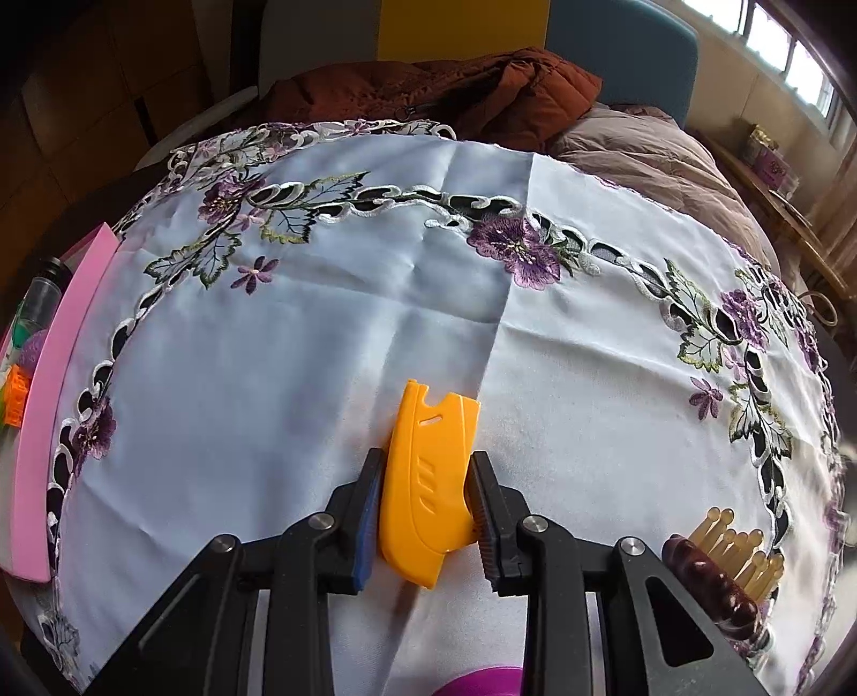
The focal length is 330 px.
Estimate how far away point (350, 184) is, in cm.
20.4
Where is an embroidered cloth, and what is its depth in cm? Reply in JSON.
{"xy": [321, 321], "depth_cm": 15.0}
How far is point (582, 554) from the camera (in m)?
0.069
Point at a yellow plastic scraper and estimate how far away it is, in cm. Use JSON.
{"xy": [425, 482], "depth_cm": 9.8}
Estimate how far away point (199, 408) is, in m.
0.125
